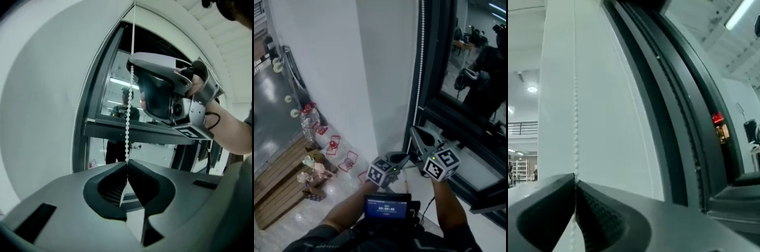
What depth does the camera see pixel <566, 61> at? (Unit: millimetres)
269 mm

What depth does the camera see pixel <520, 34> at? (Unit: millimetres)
920 mm

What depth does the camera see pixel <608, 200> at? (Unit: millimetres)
76 mm

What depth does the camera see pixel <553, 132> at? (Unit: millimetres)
209 mm

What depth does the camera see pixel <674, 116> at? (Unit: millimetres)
284 mm

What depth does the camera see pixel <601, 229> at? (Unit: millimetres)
73 mm

